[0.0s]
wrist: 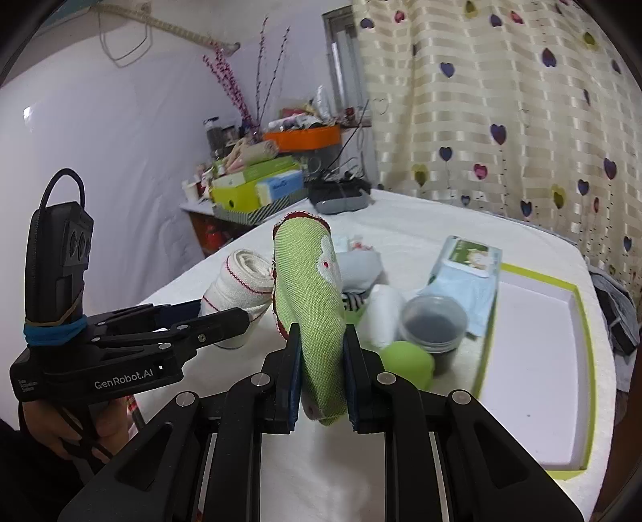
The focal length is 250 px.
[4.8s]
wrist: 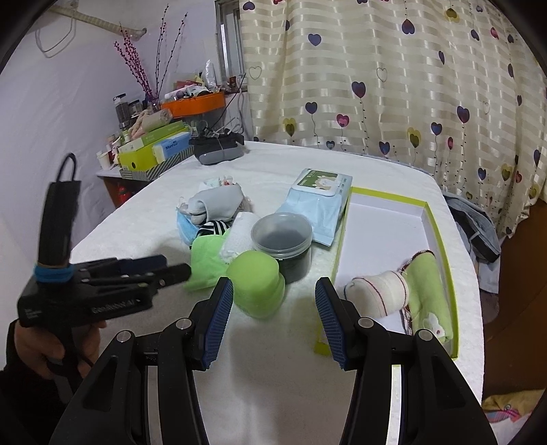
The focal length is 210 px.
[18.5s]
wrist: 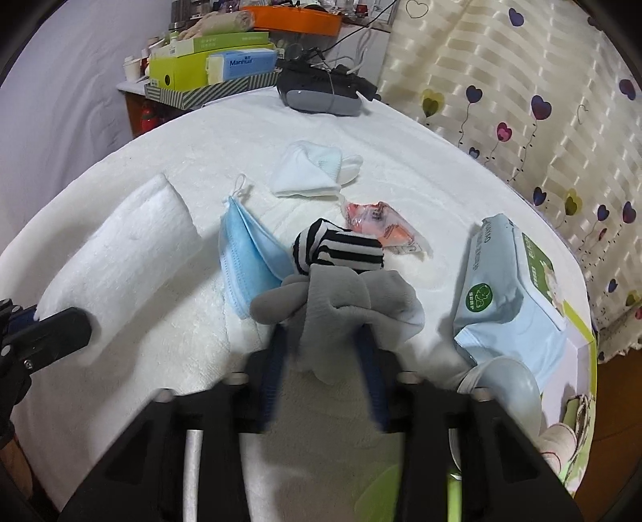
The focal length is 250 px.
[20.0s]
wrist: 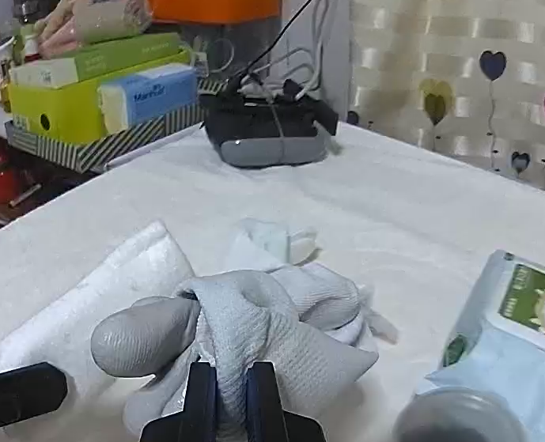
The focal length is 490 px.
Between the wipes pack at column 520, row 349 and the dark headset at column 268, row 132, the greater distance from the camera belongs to the dark headset.
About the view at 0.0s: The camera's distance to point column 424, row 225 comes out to nineteen inches.
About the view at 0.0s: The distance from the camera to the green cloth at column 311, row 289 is four inches.
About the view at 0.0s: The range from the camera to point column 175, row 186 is forty inches.
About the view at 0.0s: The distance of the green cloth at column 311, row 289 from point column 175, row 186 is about forty-eight inches.
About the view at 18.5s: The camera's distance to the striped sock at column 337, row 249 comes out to five inches.
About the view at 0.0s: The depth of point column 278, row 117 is thirty-three inches.
